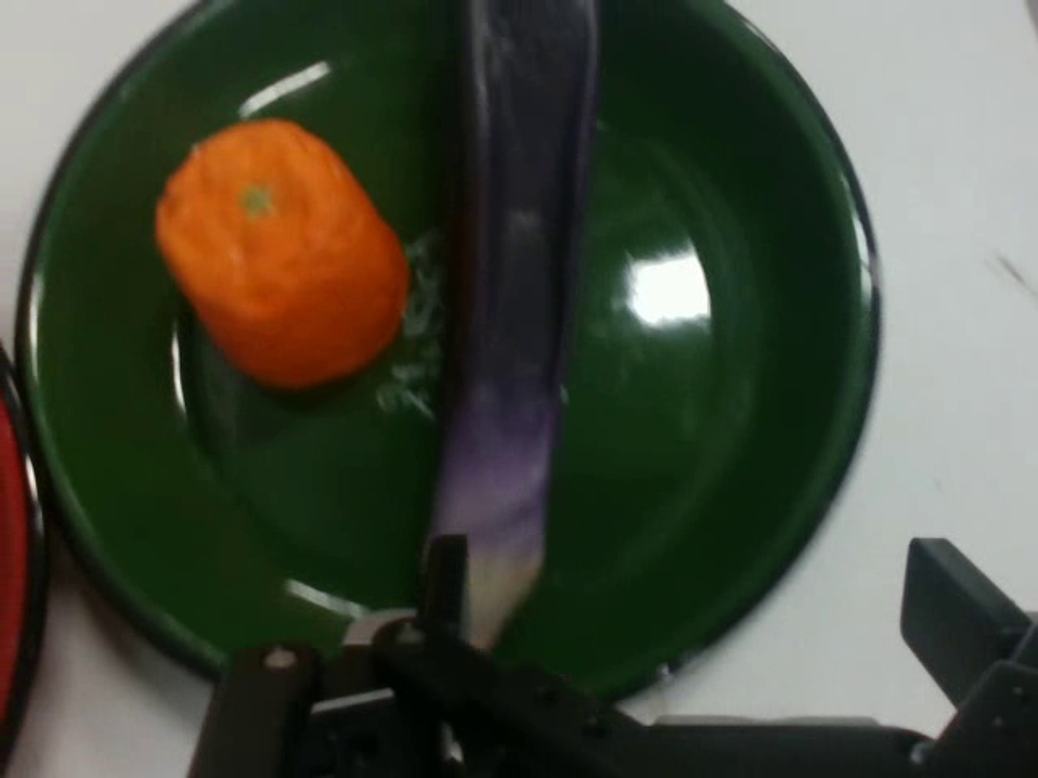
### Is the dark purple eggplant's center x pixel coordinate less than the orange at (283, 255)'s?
No.

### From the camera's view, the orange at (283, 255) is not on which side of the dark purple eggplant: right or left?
Right.

